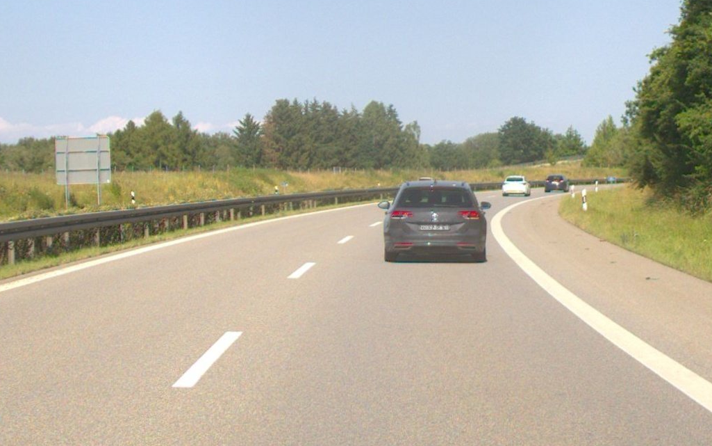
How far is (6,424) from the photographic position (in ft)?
46.8

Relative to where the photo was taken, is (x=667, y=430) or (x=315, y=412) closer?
(x=667, y=430)

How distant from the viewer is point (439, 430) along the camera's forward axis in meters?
14.1

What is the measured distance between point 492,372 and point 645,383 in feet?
4.67

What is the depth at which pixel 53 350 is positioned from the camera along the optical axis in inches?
782

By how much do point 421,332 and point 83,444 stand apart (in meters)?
9.65

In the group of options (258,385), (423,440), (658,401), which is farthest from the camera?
(258,385)

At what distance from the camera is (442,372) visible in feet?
60.1

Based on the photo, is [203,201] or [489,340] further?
[203,201]

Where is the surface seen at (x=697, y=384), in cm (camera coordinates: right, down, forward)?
(249, 117, 1738)

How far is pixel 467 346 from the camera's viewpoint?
829 inches

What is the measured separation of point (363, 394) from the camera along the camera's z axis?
16.4m

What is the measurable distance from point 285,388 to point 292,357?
103 inches

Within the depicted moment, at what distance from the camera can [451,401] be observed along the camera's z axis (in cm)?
1584

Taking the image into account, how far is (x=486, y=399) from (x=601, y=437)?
2.35 meters

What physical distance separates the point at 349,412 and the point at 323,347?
17.4 feet

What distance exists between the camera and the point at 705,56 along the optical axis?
248ft

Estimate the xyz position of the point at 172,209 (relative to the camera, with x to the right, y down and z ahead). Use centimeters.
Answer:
(-432, -33, 5622)

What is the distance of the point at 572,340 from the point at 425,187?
17.9m

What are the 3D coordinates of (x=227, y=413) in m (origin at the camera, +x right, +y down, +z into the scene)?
(-0.81, 1.19, 15.02)

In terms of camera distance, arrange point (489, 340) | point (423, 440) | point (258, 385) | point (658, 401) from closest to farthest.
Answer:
1. point (423, 440)
2. point (658, 401)
3. point (258, 385)
4. point (489, 340)

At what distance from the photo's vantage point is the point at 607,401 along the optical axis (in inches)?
625
